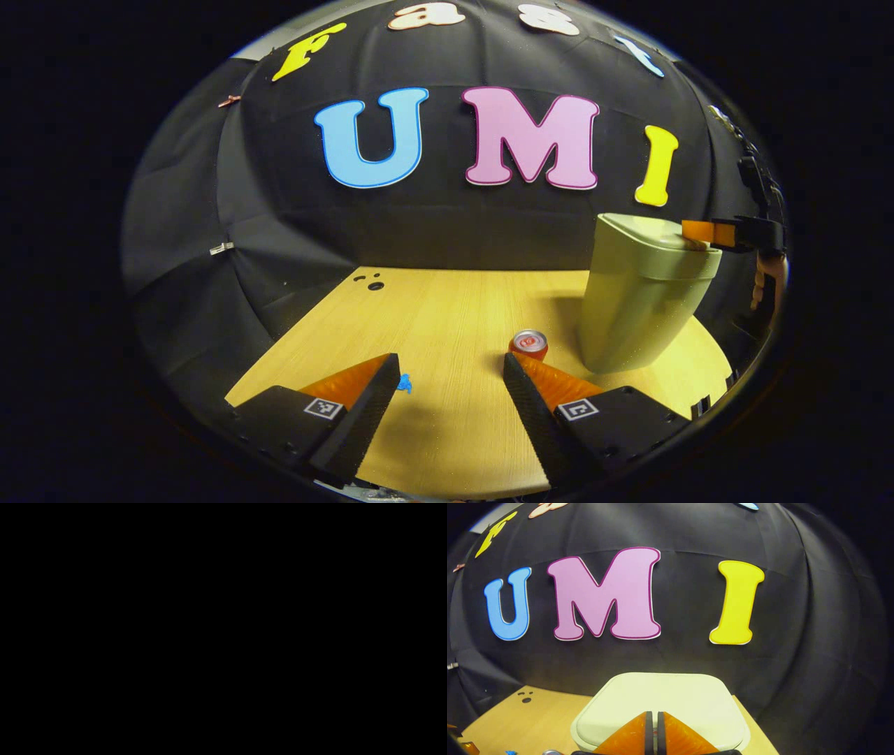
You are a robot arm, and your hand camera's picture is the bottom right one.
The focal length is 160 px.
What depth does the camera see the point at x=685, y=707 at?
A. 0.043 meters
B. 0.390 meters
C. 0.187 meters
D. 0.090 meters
C
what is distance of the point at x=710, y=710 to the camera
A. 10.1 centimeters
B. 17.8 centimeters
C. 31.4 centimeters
B
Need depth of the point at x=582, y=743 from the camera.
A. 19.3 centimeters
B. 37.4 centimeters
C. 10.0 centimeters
C
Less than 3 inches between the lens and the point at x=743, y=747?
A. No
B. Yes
A
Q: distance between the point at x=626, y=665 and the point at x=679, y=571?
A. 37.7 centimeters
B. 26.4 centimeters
A
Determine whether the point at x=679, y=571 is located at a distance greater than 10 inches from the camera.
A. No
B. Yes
B
